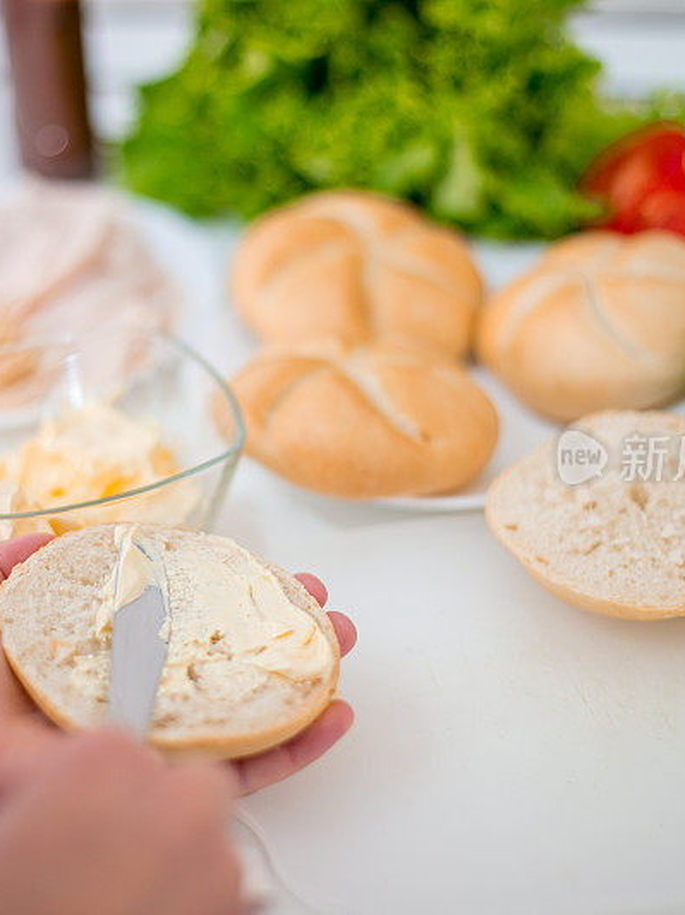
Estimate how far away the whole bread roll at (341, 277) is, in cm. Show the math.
Edges: (229, 263), (485, 288)
Actual span ≈ 11.3 cm
Span in pixels = sqrt((485 - 229)^2 + (288 - 263)^2) = 257 px
Focal length ≈ 1490 px
Depth = focal length * actual span / span in pixels = 1490 * 11.3 / 257 = 65.5 cm
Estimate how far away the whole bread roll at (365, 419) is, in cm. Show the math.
Edges: (241, 418), (499, 418)
Actual span ≈ 9.9 cm
Span in pixels = 499 - 241 = 258 px
Depth = focal length * actual span / span in pixels = 1490 * 9.9 / 258 = 57.2 cm
